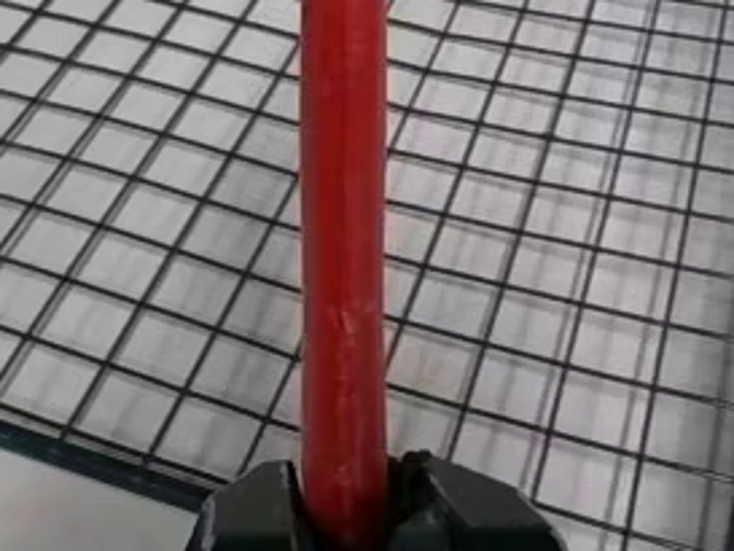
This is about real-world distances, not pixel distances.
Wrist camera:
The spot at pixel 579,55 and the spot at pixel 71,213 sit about 11 cm from each other.
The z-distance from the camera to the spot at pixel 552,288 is 19 cm.
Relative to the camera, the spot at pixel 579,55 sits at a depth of 23 cm.
